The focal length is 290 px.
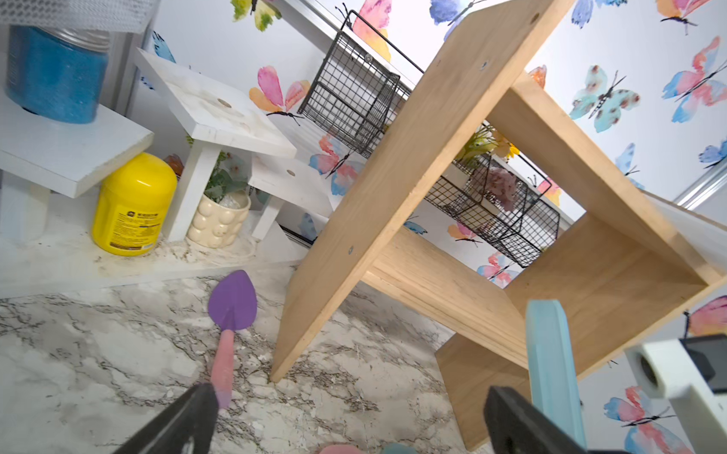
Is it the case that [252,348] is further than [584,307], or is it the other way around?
[584,307]

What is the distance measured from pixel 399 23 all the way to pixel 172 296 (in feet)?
1.855

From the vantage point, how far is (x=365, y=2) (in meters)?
0.514

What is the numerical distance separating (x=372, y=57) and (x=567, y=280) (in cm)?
50.0

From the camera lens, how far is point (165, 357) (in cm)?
32.4

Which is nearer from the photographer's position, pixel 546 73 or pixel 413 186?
pixel 413 186

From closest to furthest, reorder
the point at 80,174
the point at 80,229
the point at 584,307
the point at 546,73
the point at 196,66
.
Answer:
the point at 80,174, the point at 80,229, the point at 584,307, the point at 196,66, the point at 546,73

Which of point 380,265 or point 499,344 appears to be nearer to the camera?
point 380,265

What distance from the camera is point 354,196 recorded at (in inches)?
16.83

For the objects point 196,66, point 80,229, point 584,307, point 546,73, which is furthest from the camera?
point 546,73

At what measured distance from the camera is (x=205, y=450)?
0.293ft

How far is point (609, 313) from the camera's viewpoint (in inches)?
17.38

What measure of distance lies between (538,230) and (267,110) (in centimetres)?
67.6

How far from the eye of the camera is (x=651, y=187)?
76.7 cm

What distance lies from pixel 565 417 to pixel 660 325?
1.111 feet

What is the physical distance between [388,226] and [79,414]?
32.8cm

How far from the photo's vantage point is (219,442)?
29.4 cm

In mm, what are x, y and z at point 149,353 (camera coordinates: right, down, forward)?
(-246, 136, 316)

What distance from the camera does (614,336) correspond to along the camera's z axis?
42.4 cm

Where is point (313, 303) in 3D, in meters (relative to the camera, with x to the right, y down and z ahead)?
(-0.066, 0.093, 0.372)

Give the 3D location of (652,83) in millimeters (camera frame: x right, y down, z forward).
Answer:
(610, -284, 650)

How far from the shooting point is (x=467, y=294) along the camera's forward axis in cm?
45.1

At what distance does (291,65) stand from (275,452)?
58.0cm
